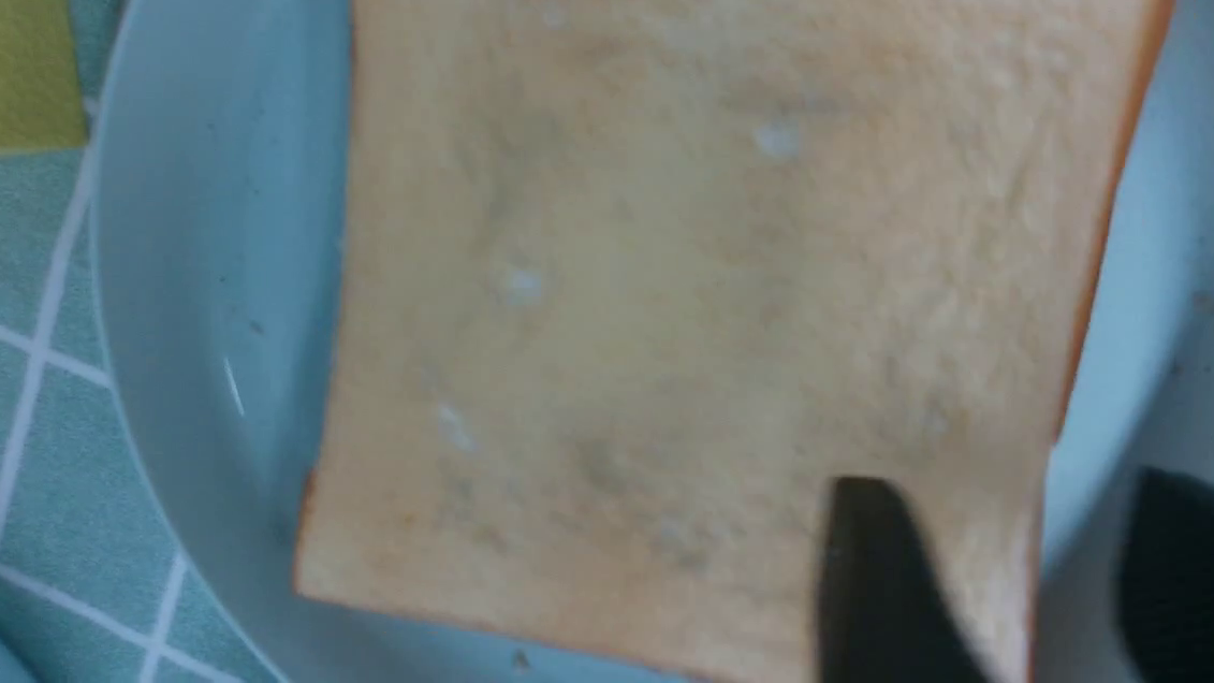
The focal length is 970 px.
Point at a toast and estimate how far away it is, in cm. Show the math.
Location: (691, 231)
Endpoints: (344, 267), (1084, 333)
Size in pixels = √((1084 - 344)² + (333 - 267)²) = 743 px
Physical size ≈ 11.1 cm
Depth = focal length · physical size / size in pixels = 970 · 11.1 / 743 = 14.5 cm
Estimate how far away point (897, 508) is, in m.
0.103
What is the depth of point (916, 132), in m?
0.135
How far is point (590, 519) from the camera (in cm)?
15.2
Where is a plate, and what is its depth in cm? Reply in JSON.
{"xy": [208, 231], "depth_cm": 17.0}
